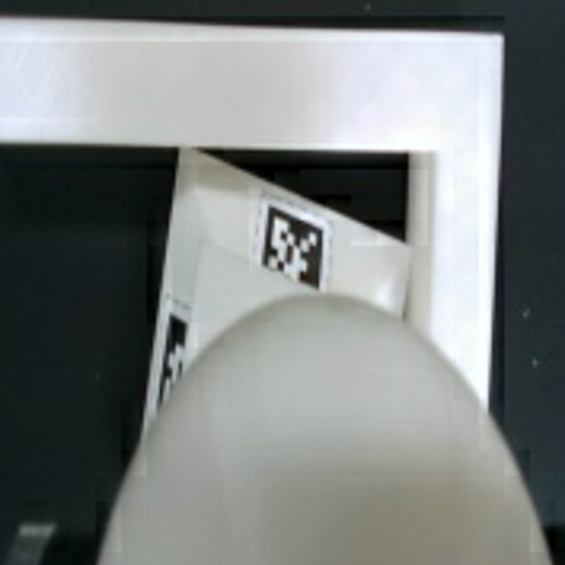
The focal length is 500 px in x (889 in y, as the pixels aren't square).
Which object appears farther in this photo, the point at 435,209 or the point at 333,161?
the point at 333,161

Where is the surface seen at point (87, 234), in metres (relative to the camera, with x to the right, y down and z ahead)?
(-0.072, -0.010, 0.188)

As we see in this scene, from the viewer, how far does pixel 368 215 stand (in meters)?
0.189

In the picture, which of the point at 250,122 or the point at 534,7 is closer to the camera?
the point at 250,122

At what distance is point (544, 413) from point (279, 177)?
0.118 metres

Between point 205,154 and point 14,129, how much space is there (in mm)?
59

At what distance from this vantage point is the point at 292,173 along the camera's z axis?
0.187m

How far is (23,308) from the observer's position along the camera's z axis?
0.622 ft

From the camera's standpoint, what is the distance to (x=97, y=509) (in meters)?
0.199

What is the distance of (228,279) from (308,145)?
37 mm

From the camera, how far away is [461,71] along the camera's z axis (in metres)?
0.159

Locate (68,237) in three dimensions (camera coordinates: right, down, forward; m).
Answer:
(-0.080, -0.009, 0.188)

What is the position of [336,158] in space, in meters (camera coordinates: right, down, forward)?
(0.020, -0.026, 0.187)

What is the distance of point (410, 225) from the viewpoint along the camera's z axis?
183 millimetres

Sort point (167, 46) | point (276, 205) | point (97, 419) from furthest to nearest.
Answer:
point (97, 419)
point (276, 205)
point (167, 46)

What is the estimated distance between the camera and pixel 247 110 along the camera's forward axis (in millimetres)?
155

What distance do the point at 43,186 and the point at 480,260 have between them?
154 millimetres

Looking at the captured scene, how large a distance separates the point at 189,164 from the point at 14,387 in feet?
0.282

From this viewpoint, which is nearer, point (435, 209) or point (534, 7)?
point (435, 209)

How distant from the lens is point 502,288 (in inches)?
7.70

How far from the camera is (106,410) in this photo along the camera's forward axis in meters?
0.195

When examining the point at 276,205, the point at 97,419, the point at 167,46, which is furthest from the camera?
the point at 97,419
